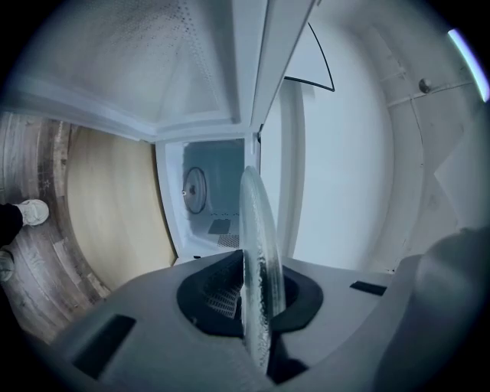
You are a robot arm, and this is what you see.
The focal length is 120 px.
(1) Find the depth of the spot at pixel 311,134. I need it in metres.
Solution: about 0.832 metres
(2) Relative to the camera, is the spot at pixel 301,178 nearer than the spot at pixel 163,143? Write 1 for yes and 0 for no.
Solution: 0
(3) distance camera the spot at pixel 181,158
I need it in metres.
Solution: about 0.298 metres
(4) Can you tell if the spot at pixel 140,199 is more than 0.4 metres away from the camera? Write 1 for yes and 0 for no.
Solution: 0
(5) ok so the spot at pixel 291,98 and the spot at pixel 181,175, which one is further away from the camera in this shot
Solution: the spot at pixel 291,98
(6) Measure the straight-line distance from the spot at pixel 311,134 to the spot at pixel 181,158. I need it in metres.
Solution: about 0.994 metres
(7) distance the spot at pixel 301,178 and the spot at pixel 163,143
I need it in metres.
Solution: about 0.993 metres
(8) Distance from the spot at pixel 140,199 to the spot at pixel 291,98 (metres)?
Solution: about 1.360 metres
